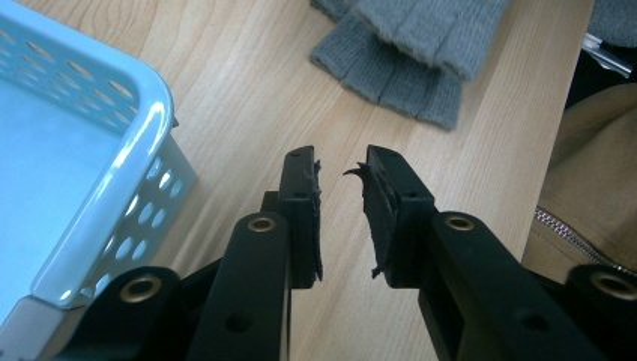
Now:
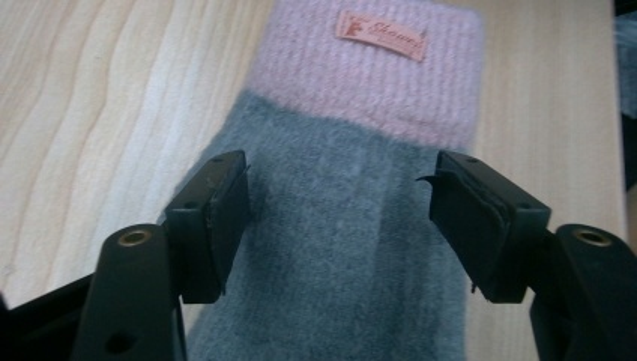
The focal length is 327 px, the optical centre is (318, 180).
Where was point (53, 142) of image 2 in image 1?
out of view
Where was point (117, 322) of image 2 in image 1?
on the gripper
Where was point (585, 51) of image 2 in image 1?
out of view
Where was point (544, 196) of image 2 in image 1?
[533, 29]
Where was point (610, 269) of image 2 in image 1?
on the gripper
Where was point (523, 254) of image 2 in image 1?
on the gripper
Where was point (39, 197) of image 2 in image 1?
out of view
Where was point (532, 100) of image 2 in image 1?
out of view
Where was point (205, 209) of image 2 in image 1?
on the gripper
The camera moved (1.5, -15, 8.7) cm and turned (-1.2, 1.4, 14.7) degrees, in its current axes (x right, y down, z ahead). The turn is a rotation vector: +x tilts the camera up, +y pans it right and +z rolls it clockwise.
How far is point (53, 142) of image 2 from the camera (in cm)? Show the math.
Match in image 1: out of view, so can't triangulate
Estimated depth ≈ 13.2 cm
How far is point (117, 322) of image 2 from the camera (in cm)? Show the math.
Match in image 1: it moves with the camera, so can't triangulate
Estimated depth ≈ 5.1 cm
